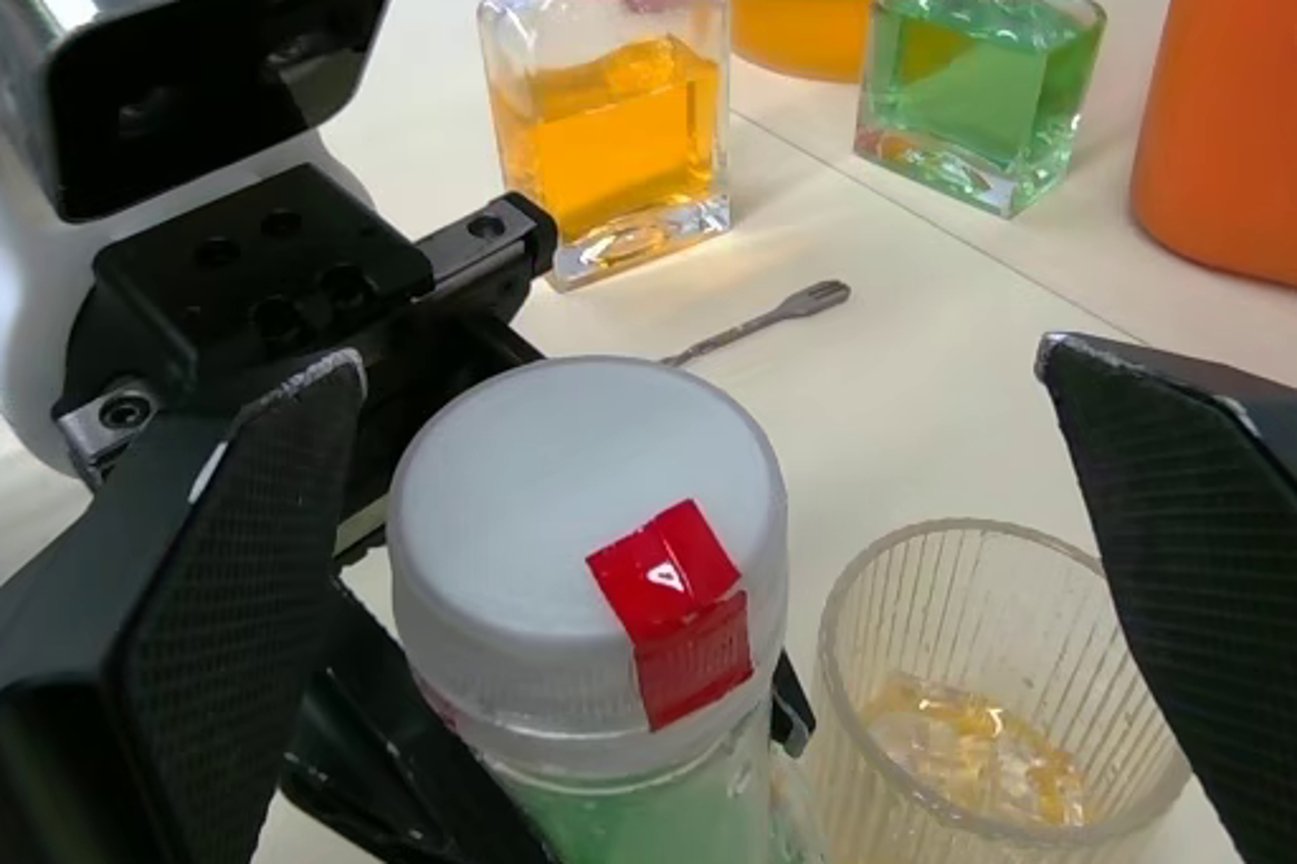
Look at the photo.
Q: If the white cap at x=550, y=464 were pushed toward the right edge of the photo, would it get horizontally farther from the bottle at x=986, y=51?
a) yes b) no
A: b) no
Q: If a curtain were drawn across the photo starting from the right edge, would the bottle at x=986, y=51 be hidden before the centre is?
a) yes b) no
A: a) yes
Q: If both were the same real size, which would look bigger in the photo: the bottle at x=986, y=51 or the white cap at x=550, y=464?
a) the bottle b) the white cap
A: b) the white cap
Q: In the sentence 'the white cap at x=550, y=464 is ___ than the bottle at x=986, y=51', which word makes the sentence true, bigger or smaller?
a) bigger b) smaller
A: b) smaller
